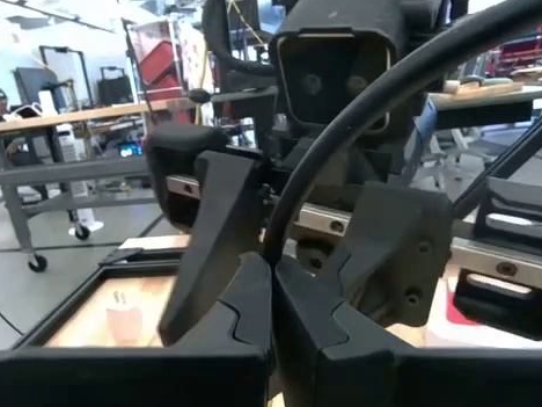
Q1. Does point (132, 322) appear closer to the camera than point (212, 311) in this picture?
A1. no

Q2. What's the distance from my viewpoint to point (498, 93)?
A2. about 33.1 inches

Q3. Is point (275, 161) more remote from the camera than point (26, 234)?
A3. no

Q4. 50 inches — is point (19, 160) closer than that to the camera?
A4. no

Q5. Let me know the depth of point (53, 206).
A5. about 98.9 inches

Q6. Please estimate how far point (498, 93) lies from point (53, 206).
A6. about 103.6 inches

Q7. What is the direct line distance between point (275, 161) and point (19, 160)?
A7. about 110.7 inches

